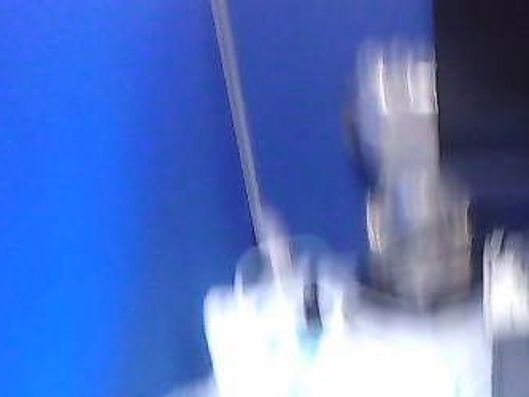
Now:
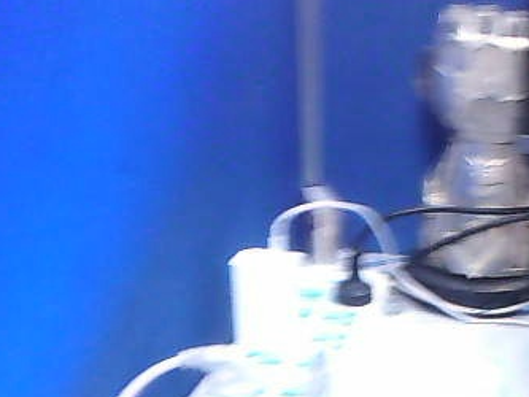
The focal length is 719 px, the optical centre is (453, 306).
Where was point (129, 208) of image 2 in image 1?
[111, 291]
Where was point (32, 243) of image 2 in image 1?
[41, 353]
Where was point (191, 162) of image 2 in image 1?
[155, 229]
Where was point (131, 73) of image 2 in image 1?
[94, 176]
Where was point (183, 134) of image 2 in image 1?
[145, 208]
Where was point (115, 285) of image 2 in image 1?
[110, 360]
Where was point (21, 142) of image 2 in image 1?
[20, 274]
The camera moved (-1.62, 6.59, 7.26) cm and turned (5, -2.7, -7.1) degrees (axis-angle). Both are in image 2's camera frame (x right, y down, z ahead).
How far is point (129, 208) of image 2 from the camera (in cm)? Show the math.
In image 1: (111, 291)
Lens distortion: small
With the camera's turn undone = (111, 291) rotated by (-5, 2.7, 7.1) degrees = (152, 314)
Shift in y = 314 - 208 = 106 px
Pixels from centre = 314 - 306 = 8 px
Depth = (focal length * move down - pixels from centre * move ahead) / shift = (719 * 6.59 - 8 * 7.26) / 106 = (4738.21 - 58.08) / 106 = 4680.13 / 106 = 44.2 cm
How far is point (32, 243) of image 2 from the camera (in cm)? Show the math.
In image 1: (41, 353)
Lens distortion: small
With the camera's turn undone = (41, 353) rotated by (-5, 2.7, 7.1) degrees = (76, 366)
Shift in y = 366 - 243 = 123 px
Pixels from centre = 366 - 306 = 60 px
Depth = (focal length * move down - pixels from centre * move ahead) / shift = (719 * 6.59 - 60 * 7.26) / 123 = (4738.21 - 435.6) / 123 = 4302.61 / 123 = 35.0 cm
